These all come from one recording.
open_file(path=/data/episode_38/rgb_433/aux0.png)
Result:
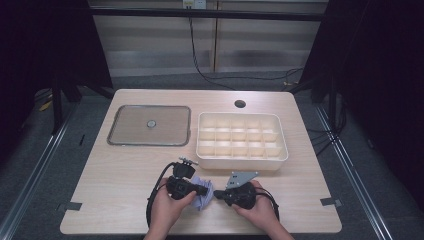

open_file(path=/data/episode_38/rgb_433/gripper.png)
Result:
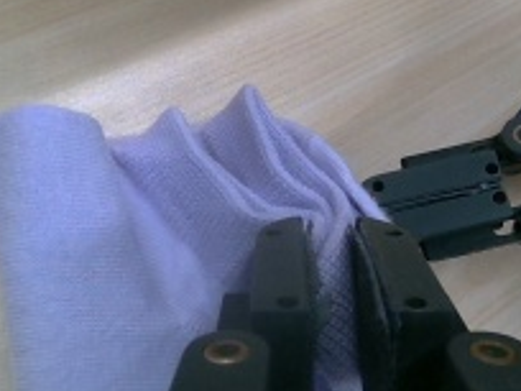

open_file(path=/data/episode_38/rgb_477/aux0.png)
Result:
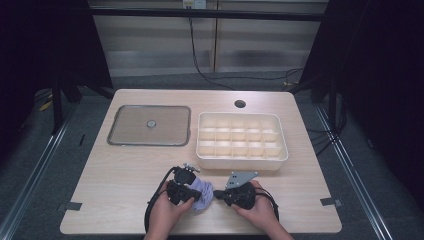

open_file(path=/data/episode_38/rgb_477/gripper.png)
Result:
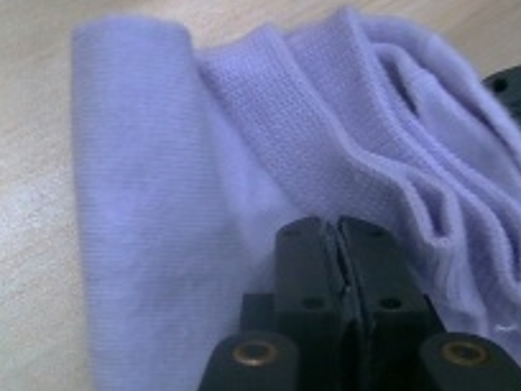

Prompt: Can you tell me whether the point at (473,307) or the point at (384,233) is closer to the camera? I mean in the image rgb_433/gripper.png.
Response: The point at (384,233)

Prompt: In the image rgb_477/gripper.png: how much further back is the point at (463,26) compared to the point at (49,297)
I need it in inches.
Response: 1.4 in

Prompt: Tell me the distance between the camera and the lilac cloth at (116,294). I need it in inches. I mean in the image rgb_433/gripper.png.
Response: 3.9 in

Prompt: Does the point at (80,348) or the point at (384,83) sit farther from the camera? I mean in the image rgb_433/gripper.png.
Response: The point at (384,83)

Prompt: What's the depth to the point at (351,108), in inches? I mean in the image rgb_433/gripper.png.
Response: 6.7 in

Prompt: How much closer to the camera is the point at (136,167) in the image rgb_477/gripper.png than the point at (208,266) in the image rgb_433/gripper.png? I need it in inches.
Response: 1.1 in

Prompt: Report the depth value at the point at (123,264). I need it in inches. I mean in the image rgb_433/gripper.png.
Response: 4.0 in

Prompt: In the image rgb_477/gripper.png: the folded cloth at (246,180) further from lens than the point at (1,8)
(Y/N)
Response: N

